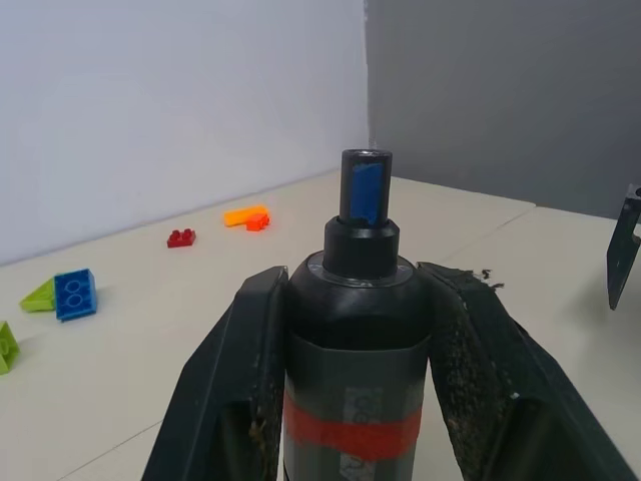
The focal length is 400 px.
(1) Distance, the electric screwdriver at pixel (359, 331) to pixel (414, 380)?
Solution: 1.8 centimetres
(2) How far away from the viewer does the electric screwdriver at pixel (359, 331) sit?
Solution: 7.8 centimetres
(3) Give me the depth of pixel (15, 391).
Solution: 28.4 centimetres
